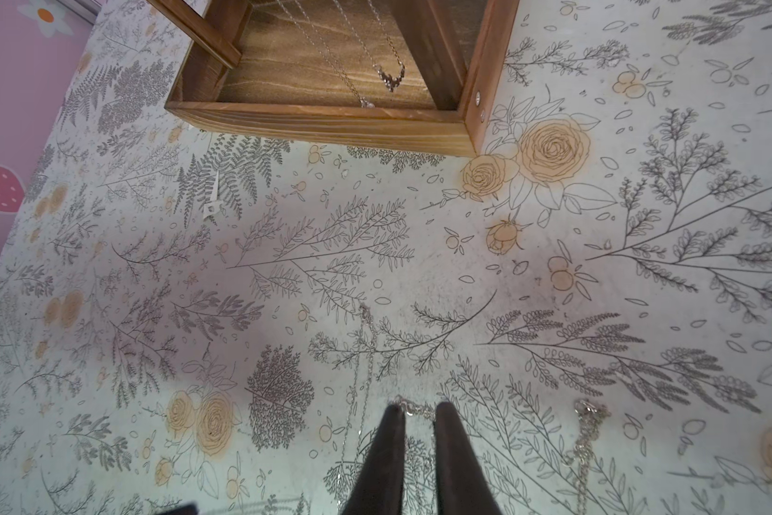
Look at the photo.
Say how far the tool tip is from the small pendant at column 386, row 78.
[A] 22cm
[B] 15cm
Answer: A
In the gripper's frame of reference, is the jewelry display stand at column 278, row 74 up or down from the jaws' axis, and how much?
[A] 9cm down
[B] 9cm up
Answer: B
Based on this wrist cam shot, is the jewelry display stand at column 278, row 74 left of where the TCP is now?
[A] No
[B] Yes
Answer: B
How far is the jewelry display stand at column 278, row 74 beyond where the jaws currently end, along the gripper axis?
[A] 54cm
[B] 25cm
[C] 114cm
[D] 242cm
Answer: B
